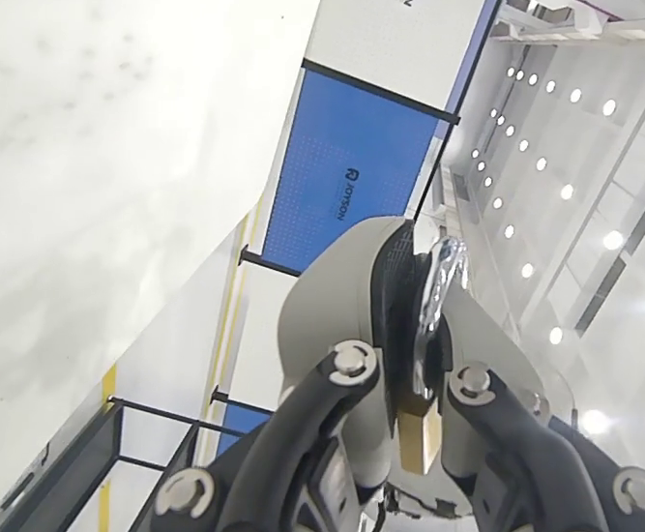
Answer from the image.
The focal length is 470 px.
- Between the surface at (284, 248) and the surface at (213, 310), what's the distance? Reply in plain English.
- The straight-line distance between the surface at (284, 248) and the surface at (213, 310) is 74 centimeters.
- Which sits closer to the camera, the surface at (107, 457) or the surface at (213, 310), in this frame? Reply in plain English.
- Weighing the surface at (107, 457) against the surface at (213, 310) for camera distance, the nearer is the surface at (107, 457).
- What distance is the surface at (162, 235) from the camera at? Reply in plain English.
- From the viewpoint of this photo, the surface at (162, 235) is 42 centimeters away.
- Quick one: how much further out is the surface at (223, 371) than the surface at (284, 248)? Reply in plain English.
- The surface at (223, 371) is more remote from the camera than the surface at (284, 248) by 84 centimeters.
